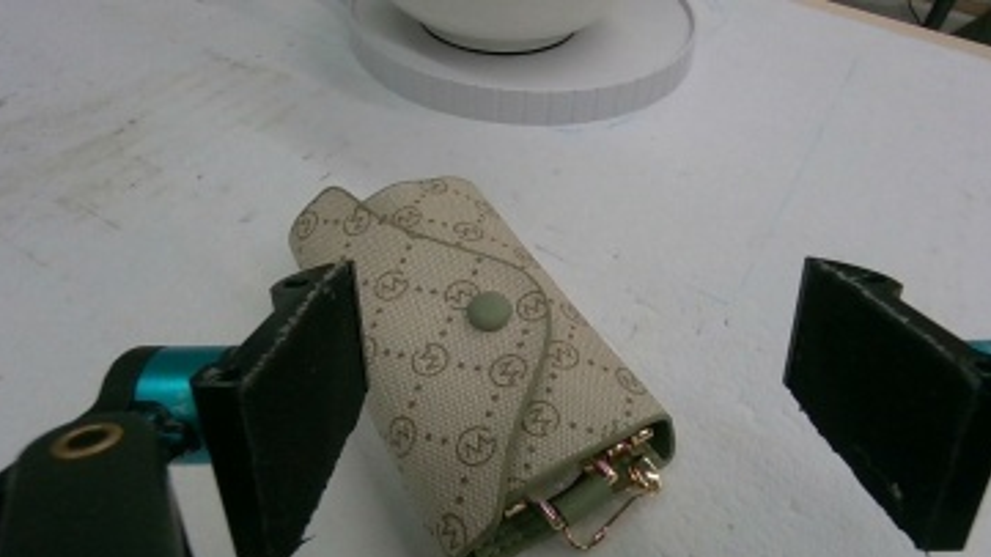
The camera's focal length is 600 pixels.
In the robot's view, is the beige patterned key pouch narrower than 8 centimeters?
yep
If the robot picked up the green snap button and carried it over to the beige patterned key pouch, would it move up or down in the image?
down
